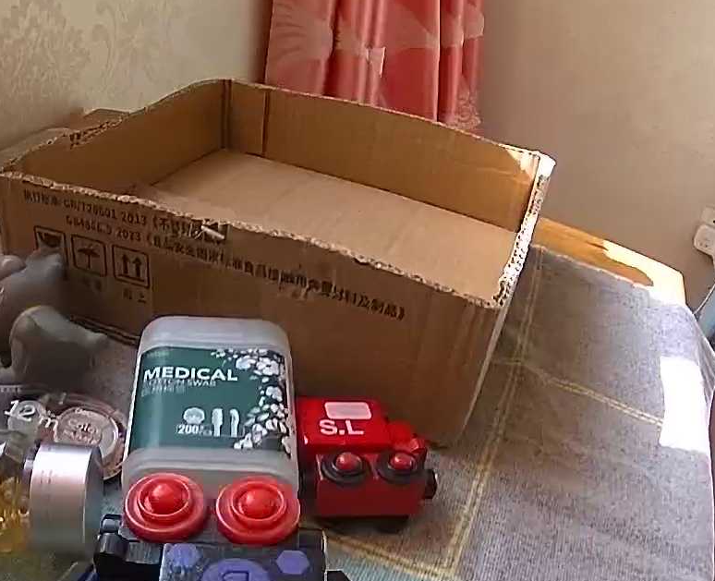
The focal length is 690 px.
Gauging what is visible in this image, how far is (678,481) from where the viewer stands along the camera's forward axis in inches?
12.45

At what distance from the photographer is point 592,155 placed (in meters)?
1.47

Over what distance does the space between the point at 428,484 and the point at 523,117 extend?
4.433ft

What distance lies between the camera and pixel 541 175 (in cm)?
43.5

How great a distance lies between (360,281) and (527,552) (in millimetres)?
130

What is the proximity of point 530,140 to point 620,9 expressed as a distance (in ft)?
1.23

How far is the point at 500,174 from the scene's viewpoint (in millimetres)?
487

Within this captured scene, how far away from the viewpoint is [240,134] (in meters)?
0.54

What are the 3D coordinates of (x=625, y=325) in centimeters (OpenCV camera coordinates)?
(18.2, 1.7, 44.0)

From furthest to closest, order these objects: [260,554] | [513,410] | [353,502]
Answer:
1. [513,410]
2. [353,502]
3. [260,554]

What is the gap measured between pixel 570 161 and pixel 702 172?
31.1cm

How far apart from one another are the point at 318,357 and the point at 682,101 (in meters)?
1.36

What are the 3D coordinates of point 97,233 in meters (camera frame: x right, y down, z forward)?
(-0.121, -0.030, 0.308)

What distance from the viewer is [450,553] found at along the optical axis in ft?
0.84

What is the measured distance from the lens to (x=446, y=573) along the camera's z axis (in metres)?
0.25

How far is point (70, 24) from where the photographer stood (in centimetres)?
59.3

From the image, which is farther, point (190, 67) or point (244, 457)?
point (190, 67)

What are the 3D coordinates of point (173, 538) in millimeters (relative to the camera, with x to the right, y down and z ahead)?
(-36, 49, 127)

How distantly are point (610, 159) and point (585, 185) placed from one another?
0.283ft

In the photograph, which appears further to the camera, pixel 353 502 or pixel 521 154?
pixel 521 154

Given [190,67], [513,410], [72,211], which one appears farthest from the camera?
[190,67]

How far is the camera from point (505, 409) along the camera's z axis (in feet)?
1.11
